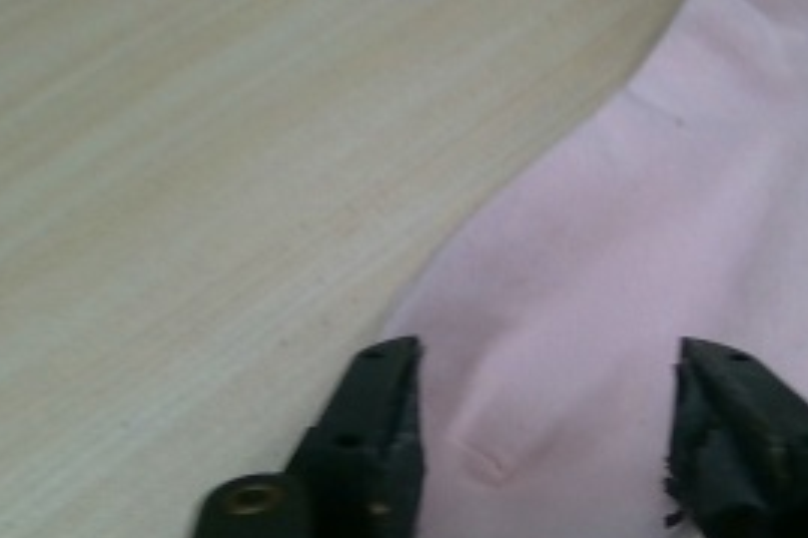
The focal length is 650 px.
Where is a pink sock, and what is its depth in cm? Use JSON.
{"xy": [794, 169], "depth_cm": 15.5}
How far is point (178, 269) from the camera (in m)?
0.144
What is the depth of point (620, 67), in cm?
17.3
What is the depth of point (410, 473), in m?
0.087
